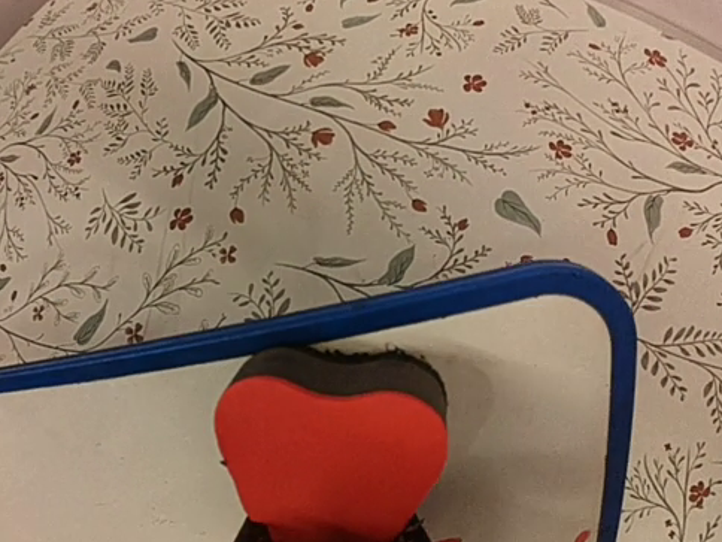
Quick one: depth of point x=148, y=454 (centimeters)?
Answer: 10.5 cm.
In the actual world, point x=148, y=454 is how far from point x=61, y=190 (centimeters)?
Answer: 31.2 cm.
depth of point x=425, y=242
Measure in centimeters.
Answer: 28.2 cm.
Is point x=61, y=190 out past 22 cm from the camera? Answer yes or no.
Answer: Yes.
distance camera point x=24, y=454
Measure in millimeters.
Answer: 109 mm.
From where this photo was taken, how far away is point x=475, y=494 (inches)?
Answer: 4.2 in.
